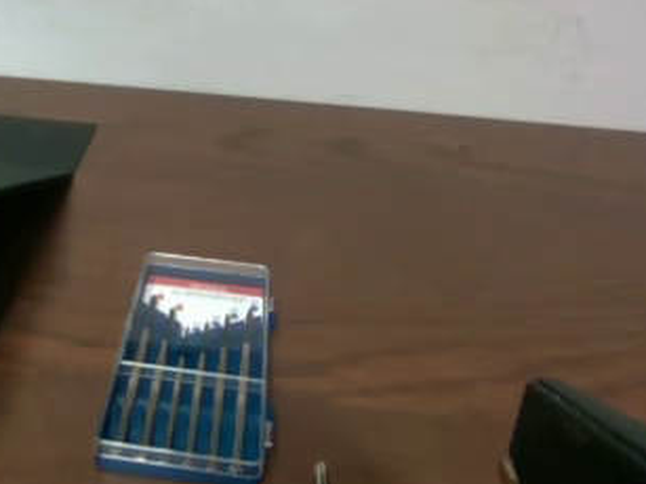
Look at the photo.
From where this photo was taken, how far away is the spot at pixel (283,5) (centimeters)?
54.5 cm
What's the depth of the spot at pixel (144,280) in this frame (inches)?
14.4 in
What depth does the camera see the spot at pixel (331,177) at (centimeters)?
50.8 cm
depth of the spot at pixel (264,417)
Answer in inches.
11.9 in
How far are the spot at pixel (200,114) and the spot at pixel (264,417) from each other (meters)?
0.325 m
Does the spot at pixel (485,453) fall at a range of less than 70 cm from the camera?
Yes
